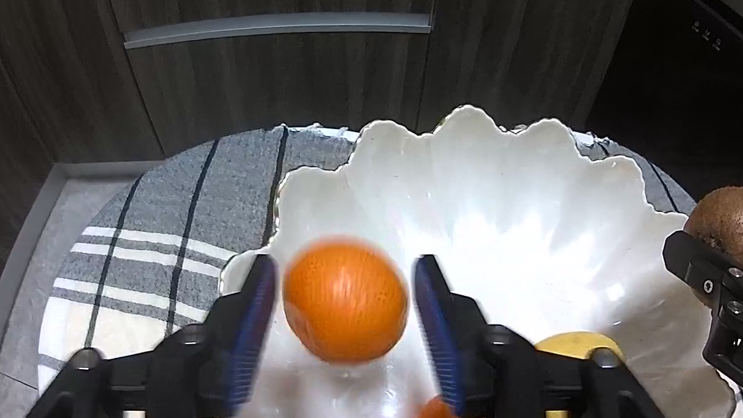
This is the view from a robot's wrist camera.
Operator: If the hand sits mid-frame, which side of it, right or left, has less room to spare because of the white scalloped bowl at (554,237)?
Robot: Right.
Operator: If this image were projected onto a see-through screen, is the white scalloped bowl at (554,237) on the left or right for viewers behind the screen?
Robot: Left.
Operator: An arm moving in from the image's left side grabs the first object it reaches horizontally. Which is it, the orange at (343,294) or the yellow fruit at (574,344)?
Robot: The orange.
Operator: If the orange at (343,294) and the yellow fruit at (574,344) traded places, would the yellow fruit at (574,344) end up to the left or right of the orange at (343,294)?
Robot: Left.
